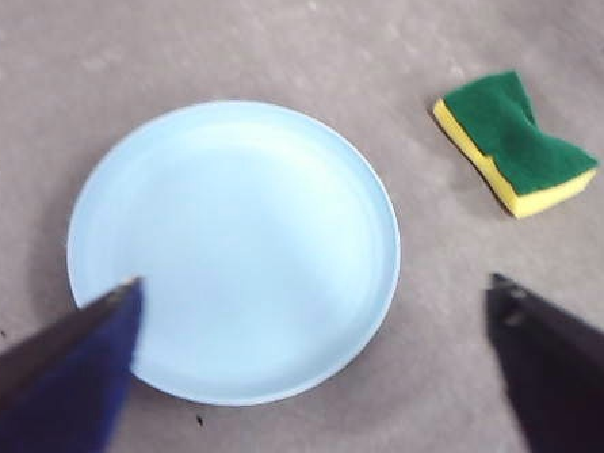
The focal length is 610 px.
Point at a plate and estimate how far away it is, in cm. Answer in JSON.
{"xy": [233, 248], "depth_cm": 39.2}
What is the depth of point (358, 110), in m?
0.469
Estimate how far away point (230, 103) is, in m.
0.425
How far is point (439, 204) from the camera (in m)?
0.433
